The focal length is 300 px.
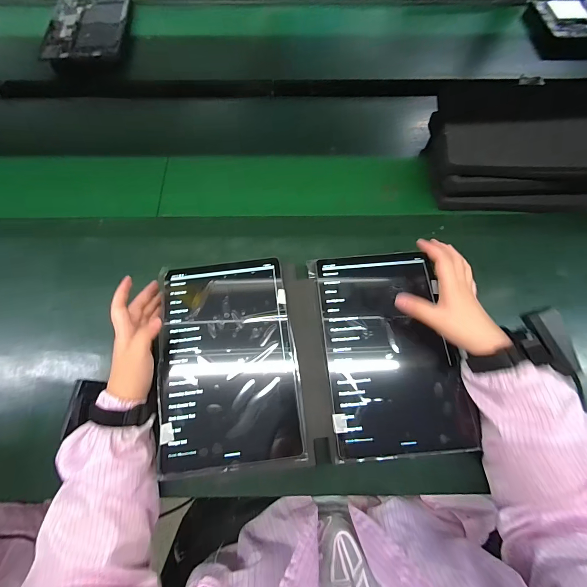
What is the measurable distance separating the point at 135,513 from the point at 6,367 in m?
0.276

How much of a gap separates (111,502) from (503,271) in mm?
598

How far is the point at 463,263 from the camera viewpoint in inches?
15.79

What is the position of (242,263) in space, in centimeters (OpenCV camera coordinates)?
(-7.4, -4.5, 43.0)

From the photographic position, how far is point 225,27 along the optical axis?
0.781 metres

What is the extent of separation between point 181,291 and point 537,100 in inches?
33.08

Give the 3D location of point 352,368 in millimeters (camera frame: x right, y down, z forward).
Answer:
(74, 93, 397)

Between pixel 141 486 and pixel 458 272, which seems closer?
pixel 141 486

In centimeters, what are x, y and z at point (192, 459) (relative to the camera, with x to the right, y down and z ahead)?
(-11.9, 19.0, 36.4)

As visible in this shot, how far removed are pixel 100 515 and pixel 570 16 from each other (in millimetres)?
1289

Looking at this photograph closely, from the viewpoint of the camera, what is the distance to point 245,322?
1.340 ft

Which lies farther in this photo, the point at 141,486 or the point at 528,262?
the point at 528,262

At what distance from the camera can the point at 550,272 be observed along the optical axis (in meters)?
0.478

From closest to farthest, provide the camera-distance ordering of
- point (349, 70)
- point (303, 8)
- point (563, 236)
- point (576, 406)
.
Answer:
point (576, 406) < point (563, 236) < point (303, 8) < point (349, 70)

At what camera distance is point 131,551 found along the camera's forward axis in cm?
32.8

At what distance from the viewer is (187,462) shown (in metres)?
0.362

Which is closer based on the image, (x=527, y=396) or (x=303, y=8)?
(x=527, y=396)

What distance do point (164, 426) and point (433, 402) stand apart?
12.91 inches

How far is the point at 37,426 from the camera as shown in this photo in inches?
15.76

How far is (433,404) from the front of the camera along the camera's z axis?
0.389 m

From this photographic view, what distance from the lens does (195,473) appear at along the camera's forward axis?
360 mm

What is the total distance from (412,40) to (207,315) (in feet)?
3.311

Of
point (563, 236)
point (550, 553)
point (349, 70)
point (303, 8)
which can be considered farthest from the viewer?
point (349, 70)
